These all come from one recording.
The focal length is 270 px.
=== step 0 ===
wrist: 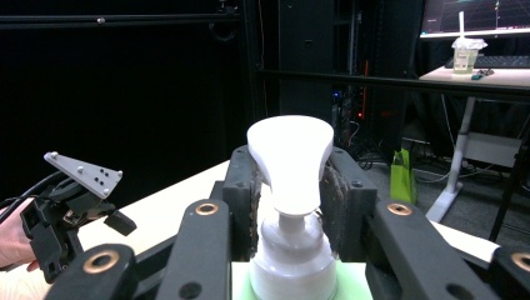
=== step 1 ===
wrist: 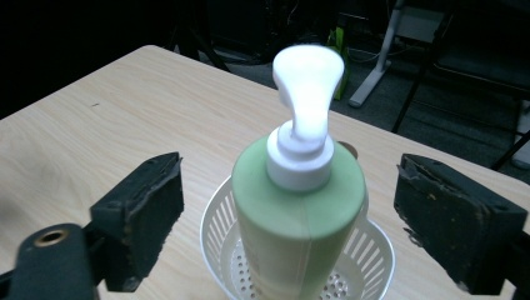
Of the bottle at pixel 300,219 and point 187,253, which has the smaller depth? the bottle at pixel 300,219
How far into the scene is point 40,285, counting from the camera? around 0.05 meters
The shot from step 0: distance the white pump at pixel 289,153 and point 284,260 around 0.03 meters
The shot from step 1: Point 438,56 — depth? around 1.01 meters
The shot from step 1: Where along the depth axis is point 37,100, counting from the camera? around 1.17 meters
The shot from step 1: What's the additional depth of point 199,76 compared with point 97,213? around 0.51 meters
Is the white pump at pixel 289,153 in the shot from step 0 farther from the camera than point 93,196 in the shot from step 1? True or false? false
